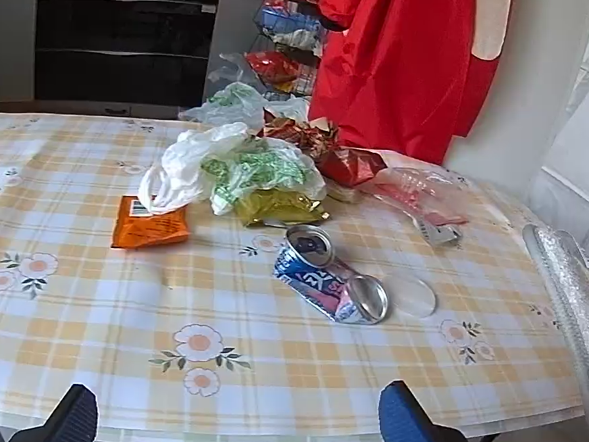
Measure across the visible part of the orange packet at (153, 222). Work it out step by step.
Real span ~ 7.4 cm
Edges: (116, 222), (185, 222)
Apparent span = 185 - 116 = 69 px
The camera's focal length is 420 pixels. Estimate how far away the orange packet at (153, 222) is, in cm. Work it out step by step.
Depth = focal length * real span / apparent span = 420 * 7.4 / 69 = 45.0 cm
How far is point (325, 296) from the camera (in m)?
0.39
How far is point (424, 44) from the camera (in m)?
0.61
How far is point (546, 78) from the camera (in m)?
0.65
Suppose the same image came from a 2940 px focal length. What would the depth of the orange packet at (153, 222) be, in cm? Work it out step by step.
Depth = focal length * real span / apparent span = 2940 * 7.4 / 69 = 315.3 cm
